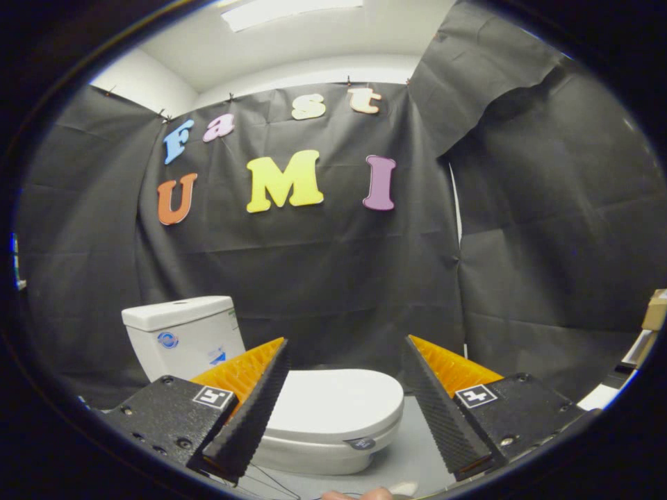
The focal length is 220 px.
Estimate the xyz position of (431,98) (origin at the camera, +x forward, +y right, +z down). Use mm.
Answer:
(859, 514, -967)

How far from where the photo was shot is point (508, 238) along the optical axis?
0.64 meters

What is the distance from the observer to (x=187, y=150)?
1133 mm

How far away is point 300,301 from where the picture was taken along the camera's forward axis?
1124 millimetres

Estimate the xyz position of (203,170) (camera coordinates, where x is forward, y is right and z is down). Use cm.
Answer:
(112.3, -80.7, -56.0)

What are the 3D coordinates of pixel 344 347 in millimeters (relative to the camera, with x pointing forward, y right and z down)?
(1128, 56, 618)

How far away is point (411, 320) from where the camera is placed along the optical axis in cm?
110.2

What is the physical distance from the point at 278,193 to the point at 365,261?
1.962 ft

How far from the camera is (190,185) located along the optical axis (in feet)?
3.66

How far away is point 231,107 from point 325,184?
1.04 m

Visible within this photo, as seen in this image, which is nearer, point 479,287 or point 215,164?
point 479,287

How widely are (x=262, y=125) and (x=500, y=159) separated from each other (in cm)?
127.2

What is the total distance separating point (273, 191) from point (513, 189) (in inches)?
42.43

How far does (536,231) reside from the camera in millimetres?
498

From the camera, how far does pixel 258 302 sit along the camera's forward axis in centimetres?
112.5

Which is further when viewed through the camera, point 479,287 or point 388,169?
point 388,169

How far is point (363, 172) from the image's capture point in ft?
3.51

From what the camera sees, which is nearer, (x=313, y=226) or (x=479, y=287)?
(x=479, y=287)

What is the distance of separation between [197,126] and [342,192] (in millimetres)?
1282

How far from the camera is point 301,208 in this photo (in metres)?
1.10

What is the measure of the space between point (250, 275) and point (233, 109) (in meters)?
1.30
